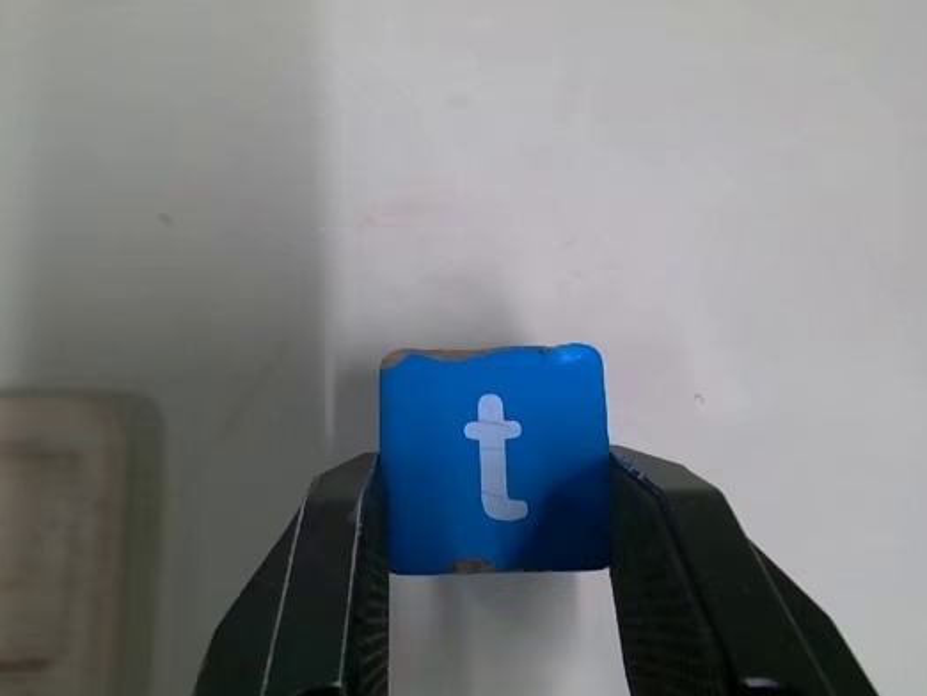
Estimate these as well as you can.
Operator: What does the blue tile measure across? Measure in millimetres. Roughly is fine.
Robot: Approx. 31 mm
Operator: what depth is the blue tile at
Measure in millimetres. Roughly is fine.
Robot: Approx. 96 mm
